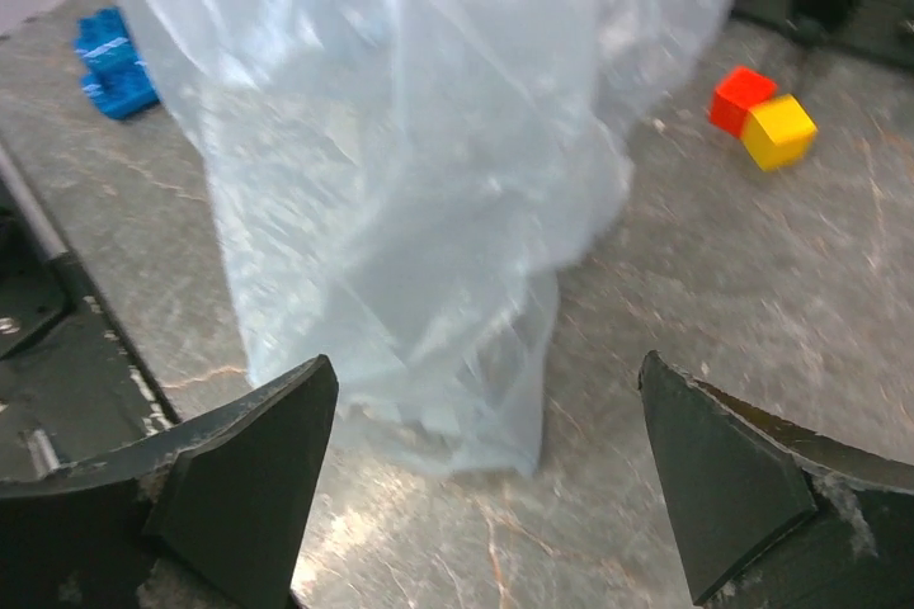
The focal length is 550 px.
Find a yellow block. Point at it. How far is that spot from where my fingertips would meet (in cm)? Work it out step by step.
Where the fingertips would meet: pixel (486, 368), depth ≈ 15.0 cm
Yellow block: pixel (781, 130), depth ≈ 29.8 cm
Ahead = object depth - fingertip depth = 29.8 - 15.0 = 14.8 cm
Right of the fingertips ≈ 16.0 cm
Down from the fingertips ≈ -11.3 cm
Straight-line distance = sqrt(ahead^2 + right^2 + down^2) = sqrt(14.8^2 + 16.0^2 + (-11.3)^2) = 24.6 cm
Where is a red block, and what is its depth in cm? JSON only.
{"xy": [747, 88], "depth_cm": 31.4}
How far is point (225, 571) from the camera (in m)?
0.089
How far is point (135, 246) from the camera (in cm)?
37.3
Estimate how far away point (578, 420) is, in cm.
27.9
